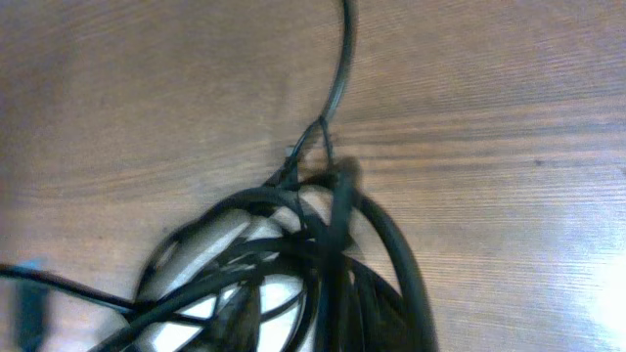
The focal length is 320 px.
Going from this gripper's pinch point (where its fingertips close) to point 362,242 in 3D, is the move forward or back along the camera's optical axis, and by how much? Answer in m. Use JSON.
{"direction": "forward", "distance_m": 0.150}

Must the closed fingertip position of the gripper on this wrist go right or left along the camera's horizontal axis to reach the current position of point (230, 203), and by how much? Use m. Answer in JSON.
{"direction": "left", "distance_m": 0.073}

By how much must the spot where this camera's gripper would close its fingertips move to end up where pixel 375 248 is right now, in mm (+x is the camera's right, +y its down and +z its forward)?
(50, 21, 147)

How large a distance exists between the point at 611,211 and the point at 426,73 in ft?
0.442

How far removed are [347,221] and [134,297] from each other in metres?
0.292

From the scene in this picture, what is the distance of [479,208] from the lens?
8.30 inches

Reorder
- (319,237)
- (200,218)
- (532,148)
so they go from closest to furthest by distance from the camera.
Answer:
(532,148) < (319,237) < (200,218)

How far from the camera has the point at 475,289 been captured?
0.221 metres

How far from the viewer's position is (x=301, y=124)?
252mm

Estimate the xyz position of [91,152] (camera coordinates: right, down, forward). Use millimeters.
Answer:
(-251, -26, 361)

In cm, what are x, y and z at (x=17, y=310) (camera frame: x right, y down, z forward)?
(-46.2, 21.4, 49.7)

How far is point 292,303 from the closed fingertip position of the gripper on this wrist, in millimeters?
193

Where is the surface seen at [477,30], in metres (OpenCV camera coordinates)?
(0.104, -0.089, 0.194)

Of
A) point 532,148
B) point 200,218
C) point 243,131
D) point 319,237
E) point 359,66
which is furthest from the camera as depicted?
point 200,218

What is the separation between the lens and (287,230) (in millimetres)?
264

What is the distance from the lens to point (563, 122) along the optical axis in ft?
0.607

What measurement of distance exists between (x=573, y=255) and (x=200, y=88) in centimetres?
30.6

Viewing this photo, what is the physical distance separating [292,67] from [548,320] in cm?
25.0

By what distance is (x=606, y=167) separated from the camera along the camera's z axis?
0.181 metres

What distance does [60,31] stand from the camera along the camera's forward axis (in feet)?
1.144

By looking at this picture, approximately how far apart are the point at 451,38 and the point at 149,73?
0.881ft

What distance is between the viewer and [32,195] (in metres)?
0.425

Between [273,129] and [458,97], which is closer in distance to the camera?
[458,97]

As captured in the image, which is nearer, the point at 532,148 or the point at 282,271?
the point at 532,148

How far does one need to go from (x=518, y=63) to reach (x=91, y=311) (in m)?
0.533

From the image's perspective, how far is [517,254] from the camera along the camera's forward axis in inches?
8.12
